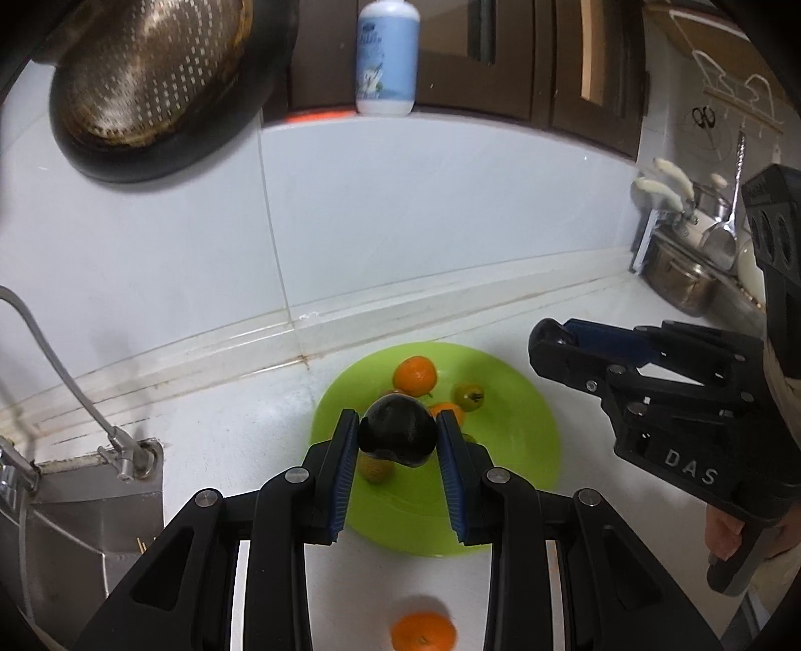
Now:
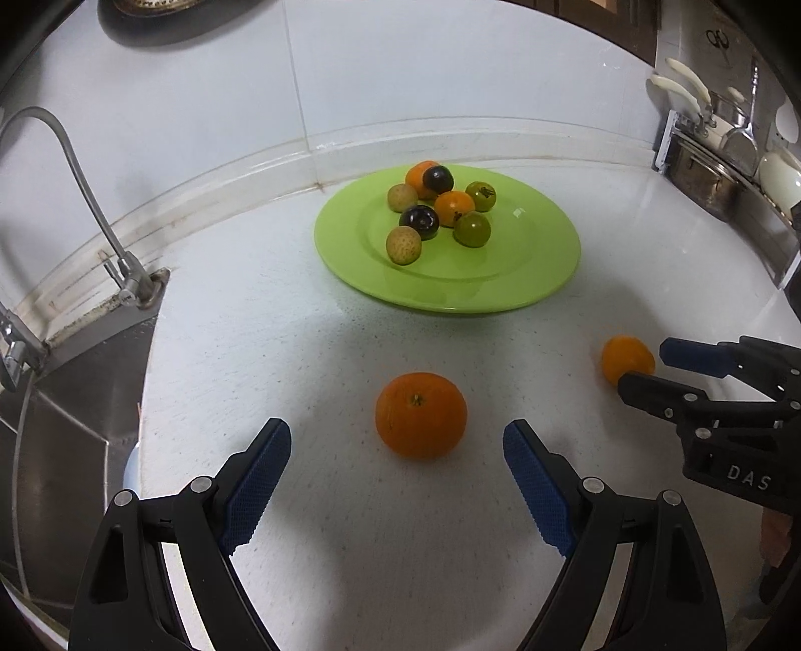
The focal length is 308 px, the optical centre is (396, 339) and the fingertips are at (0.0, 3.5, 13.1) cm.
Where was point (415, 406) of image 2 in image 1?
[423, 644]
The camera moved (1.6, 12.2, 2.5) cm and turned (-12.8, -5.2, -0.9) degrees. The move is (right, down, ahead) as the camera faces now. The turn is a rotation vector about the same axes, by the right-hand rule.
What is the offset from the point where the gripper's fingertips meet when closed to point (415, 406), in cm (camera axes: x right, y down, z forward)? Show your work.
Match in image 1: (423, 644)
Lens distortion: too large to triangulate
Depth ≈ 12.4 cm
Right of the camera = (x − centre x) × depth / focal length = (415 − 396) × 12.4 / 308 = 0.8 cm
Down from the camera = (y − centre y) × depth / focal length = (406 − 339) × 12.4 / 308 = 2.7 cm
Offset = (right, down, depth) − fingertips = (0.8, 2.7, 12.4) − (0.0, 3.5, 13.1) = (0.8, -0.8, -0.7) cm
Is that point where the fingertips would close? yes
